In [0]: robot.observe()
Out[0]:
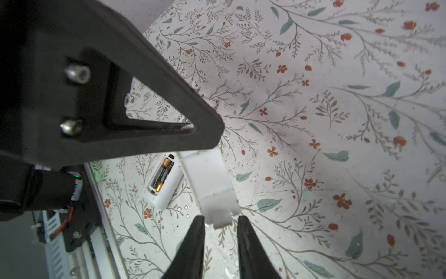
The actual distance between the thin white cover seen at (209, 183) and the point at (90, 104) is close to 6.9 cm.
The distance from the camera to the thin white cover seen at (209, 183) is 9.4 cm.
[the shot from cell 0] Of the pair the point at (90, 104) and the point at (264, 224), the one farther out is the point at (264, 224).
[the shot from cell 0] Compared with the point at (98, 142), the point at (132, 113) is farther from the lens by 27.5 cm.
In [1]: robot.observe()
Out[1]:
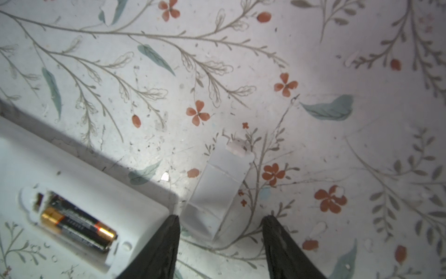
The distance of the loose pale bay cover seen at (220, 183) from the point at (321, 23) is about 10.5 cm.
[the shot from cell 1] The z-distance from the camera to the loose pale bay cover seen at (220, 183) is 9.9 cm.
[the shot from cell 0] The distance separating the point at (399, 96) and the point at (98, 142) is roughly 31.1 cm.
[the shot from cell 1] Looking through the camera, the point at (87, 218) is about 8.8 cm away.
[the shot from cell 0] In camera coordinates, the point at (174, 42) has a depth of 37.9 cm.
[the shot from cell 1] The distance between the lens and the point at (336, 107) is 8.8 cm.
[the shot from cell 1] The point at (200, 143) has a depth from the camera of 9.9 cm.
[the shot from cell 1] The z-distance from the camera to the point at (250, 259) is 10.0 cm.
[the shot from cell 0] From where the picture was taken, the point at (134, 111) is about 34.1 cm away.
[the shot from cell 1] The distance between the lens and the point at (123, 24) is 10.0 cm.
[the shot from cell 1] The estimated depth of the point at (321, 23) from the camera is 8.7 cm.
